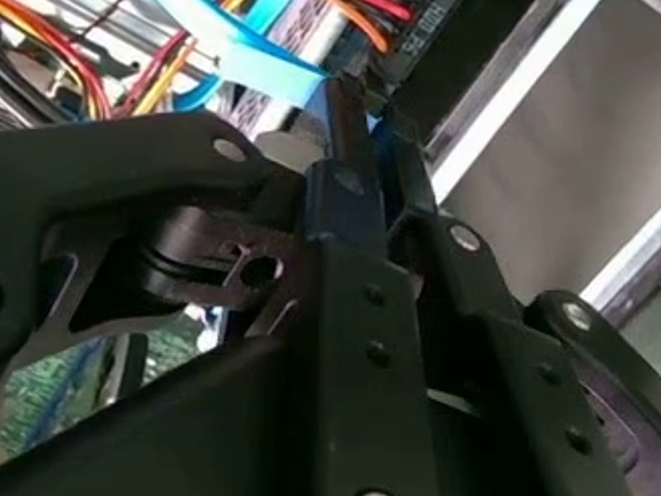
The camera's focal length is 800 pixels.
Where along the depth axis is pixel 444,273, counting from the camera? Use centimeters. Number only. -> 11.7
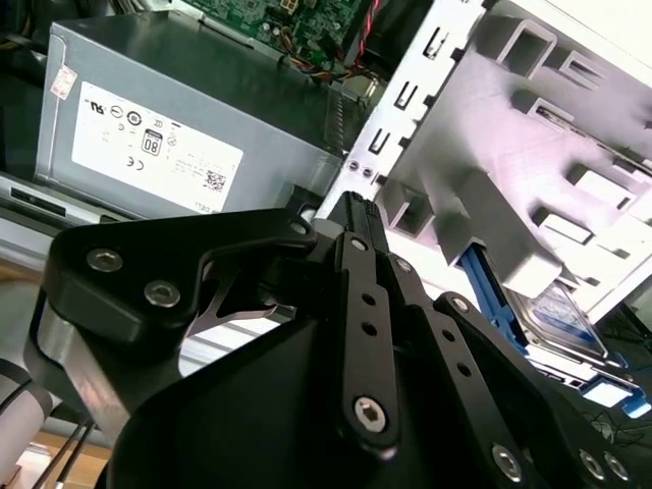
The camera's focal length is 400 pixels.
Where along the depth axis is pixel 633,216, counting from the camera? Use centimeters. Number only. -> 38.3
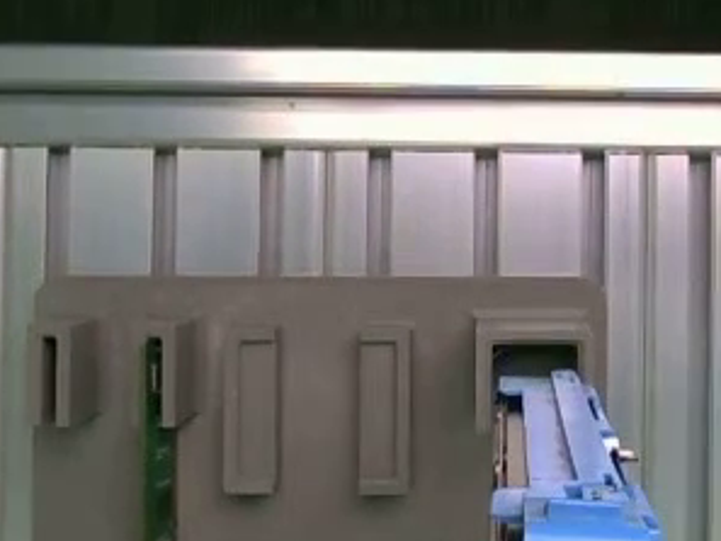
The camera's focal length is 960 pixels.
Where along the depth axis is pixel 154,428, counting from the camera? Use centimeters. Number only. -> 34.4
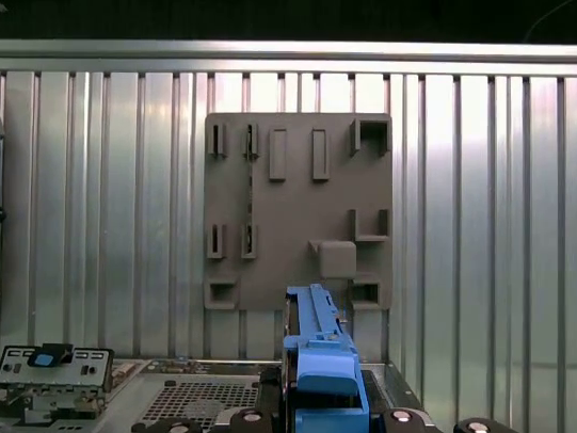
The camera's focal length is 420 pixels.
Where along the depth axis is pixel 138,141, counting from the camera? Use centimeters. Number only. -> 47.1
